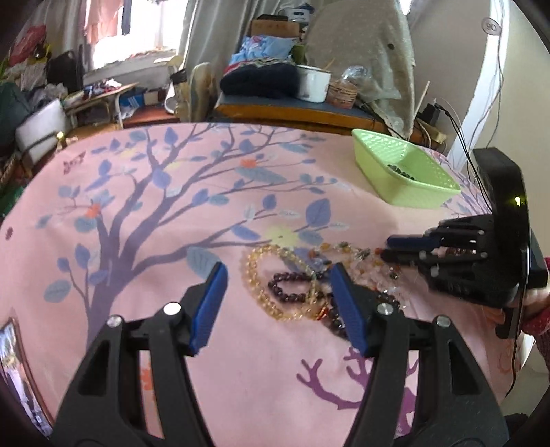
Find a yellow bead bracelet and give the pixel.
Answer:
(254, 275)

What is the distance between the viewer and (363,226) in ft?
0.761

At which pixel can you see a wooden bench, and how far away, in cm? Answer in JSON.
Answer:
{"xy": [309, 114], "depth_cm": 43.1}

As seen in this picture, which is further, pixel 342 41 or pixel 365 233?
pixel 342 41

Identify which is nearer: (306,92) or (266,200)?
(266,200)

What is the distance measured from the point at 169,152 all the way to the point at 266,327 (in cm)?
28.7

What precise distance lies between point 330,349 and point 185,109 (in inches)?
48.65

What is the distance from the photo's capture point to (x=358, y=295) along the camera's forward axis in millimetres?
84

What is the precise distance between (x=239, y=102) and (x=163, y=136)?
177mm

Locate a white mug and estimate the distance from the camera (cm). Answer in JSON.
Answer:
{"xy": [312, 86], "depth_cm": 42.1}

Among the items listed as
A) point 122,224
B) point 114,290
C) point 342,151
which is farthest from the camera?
point 342,151

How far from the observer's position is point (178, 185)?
0.237m

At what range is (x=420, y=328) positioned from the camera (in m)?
0.063

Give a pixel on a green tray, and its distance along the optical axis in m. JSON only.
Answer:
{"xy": [412, 193], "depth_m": 0.243}

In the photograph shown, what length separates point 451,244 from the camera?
15.8 cm

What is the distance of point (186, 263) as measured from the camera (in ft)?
0.549

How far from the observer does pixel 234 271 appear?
171 mm

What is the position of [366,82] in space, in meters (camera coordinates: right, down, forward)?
(0.231, -0.355, 0.438)

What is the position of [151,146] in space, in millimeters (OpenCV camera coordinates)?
(-218, -122, 302)

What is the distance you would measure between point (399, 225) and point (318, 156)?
173 millimetres

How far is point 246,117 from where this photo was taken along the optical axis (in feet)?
1.356
